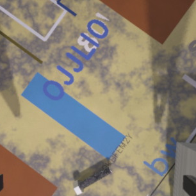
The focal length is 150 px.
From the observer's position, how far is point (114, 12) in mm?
126

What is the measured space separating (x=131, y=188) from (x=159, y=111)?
6.6 cm

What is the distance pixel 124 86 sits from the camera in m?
0.124

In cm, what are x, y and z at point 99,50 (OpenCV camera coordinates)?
(0.1, -3.9, 12.5)

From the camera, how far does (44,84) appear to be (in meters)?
0.125

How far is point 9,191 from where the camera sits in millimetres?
122

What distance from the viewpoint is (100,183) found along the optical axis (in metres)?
0.122

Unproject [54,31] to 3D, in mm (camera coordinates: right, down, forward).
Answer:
(-36, -54, 126)

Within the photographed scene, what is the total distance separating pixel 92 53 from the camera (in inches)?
4.93

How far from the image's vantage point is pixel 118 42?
125 millimetres

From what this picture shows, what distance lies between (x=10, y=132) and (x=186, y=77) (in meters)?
0.149

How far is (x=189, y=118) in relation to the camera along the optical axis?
123 millimetres

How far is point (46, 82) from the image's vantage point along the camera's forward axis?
125 millimetres

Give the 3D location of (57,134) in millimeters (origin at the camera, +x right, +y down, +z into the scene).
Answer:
(-33, 30, 123)
